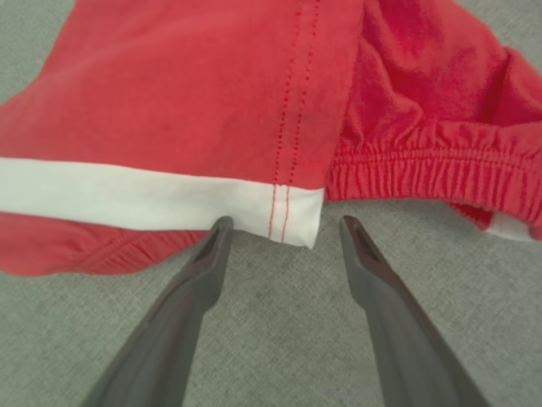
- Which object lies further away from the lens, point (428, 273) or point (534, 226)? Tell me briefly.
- Farther: point (428, 273)
